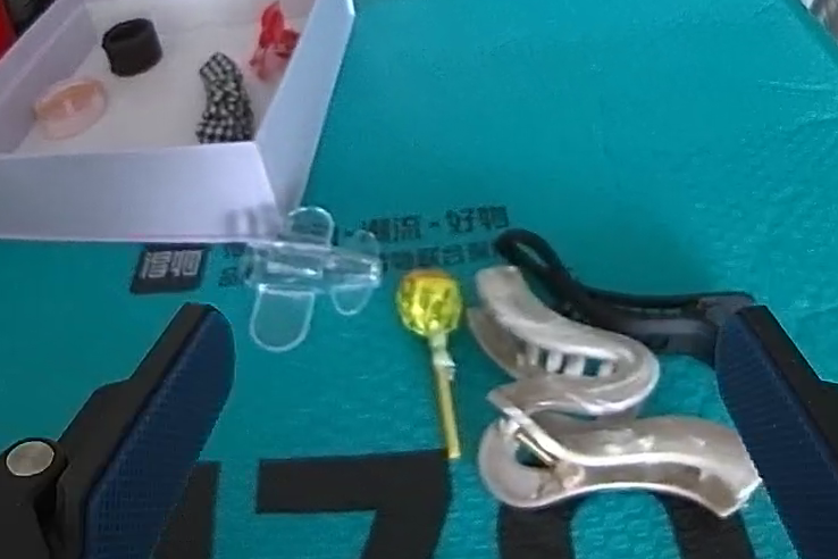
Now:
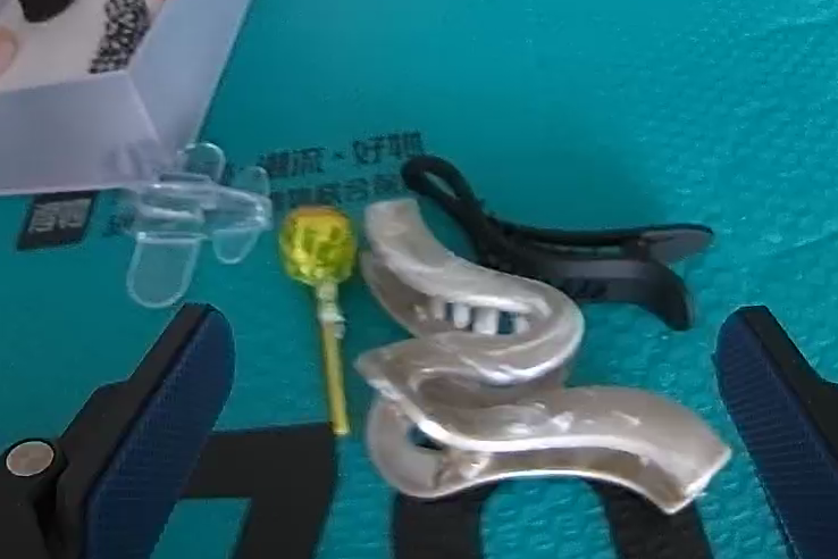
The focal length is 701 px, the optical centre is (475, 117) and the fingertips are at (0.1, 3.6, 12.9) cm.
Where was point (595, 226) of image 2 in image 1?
[660, 292]
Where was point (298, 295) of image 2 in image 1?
[410, 344]
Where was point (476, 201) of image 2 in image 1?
[564, 269]
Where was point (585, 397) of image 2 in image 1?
[662, 424]
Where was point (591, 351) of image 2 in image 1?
[658, 392]
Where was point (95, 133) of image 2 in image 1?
[212, 195]
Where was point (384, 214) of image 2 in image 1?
[493, 277]
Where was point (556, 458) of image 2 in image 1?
[633, 473]
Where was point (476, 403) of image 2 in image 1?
[575, 430]
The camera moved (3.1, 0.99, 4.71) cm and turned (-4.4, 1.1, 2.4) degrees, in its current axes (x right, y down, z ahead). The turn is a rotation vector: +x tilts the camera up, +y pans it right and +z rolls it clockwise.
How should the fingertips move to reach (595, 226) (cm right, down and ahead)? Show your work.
Match in image 1: (660, 292)
Lens distortion: too large to triangulate
Estimated depth: about 23.7 cm
Right of the camera = (x - centre x) * depth / focal length = (595 - 475) * 23.7 / 701 = 4.1 cm
Down from the camera = (y - centre y) * depth / focal length = (226 - 117) * 23.7 / 701 = 3.7 cm
Offset = (right, down, depth) - fingertips = (4.1, 3.7, 23.7) - (0.1, 3.6, 12.9) = (4.0, 0.1, 10.8) cm
Would closing now pinch that exact spot? no
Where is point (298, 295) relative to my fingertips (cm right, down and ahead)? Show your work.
Match in image 1: (410, 344)
Lens distortion: small
With the camera's turn undone = (410, 344) rotated by (4.4, -1.1, -2.4) degrees = (406, 289)
Disparity in x = 406 - 298 = 108 px
Pixels from centre = 406 - 475 = -69 px
Depth = (focal length * move right - pixels from centre * move ahead) / disparity = (701 * 3.1 - (-69) * 4.71) / 108 = (2173.1 - (-324.99)) / 108 = 2498.09 / 108 = 23.1 cm
Right of the camera: about -6.1 cm
Down from the camera: about 6.1 cm
Offset = (right, down, depth) - fingertips = (-6.1, 6.1, 23.1) - (0.1, 3.6, 12.9) = (-6.2, 2.5, 10.2) cm
Would closing now pinch that exact spot? no
